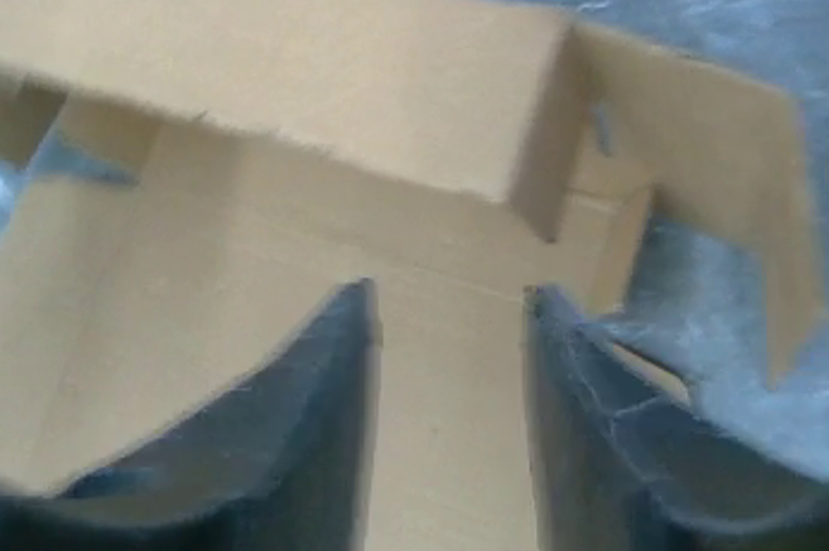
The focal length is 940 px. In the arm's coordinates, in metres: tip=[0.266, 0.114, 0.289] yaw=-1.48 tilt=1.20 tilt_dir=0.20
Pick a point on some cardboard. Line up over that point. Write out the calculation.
Cardboard: at (319, 128)
Going straight down, the gripper lands at: (627, 419)
Gap right in the image ≈ -0.069 m
Gap up in the image ≈ 0.076 m
Image right, in the arm's axes = (cos(yaw), sin(yaw)) = (cos(-1.48), sin(-1.48)) = (0.091, -0.996)
Image up, in the arm's axes = (-sin(yaw), cos(yaw)) = (0.996, 0.091)
Move = gap right × image right + gap up × image up = -0.069 × (0.091, -0.996) + 0.076 × (0.996, 0.091) = (0.069, 0.076) m
Goal = tip + move = (0.266, 0.114) + (0.069, 0.076) = (0.335, 0.190) m
Distance to move = √(0.069² + 0.076²) = 0.103 m
Already lined up (within 0.02 m)? 0.103 ≥ 0.02, so no
